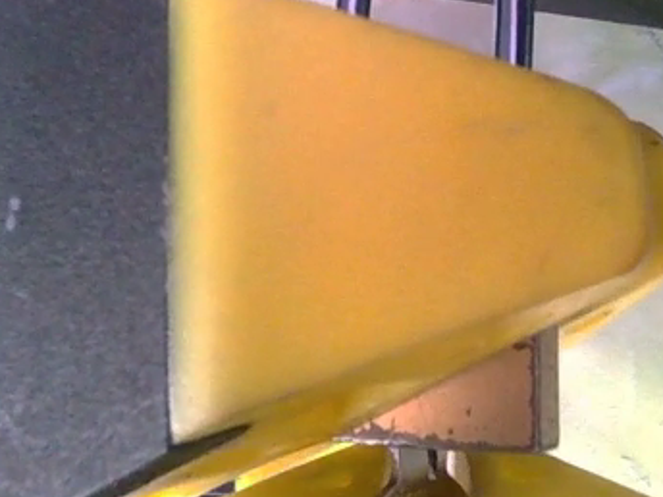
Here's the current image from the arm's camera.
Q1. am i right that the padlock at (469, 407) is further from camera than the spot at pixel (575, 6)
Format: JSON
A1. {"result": false}

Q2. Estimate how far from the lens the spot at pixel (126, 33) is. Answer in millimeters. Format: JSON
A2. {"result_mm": 58}

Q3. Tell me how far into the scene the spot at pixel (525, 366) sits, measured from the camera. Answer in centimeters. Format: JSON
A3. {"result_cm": 6.6}

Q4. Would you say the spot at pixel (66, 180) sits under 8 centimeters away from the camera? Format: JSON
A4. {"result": true}

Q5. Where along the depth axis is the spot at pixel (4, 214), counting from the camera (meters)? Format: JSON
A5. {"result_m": 0.065}

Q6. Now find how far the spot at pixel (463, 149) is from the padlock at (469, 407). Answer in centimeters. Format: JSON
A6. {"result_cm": 2.5}

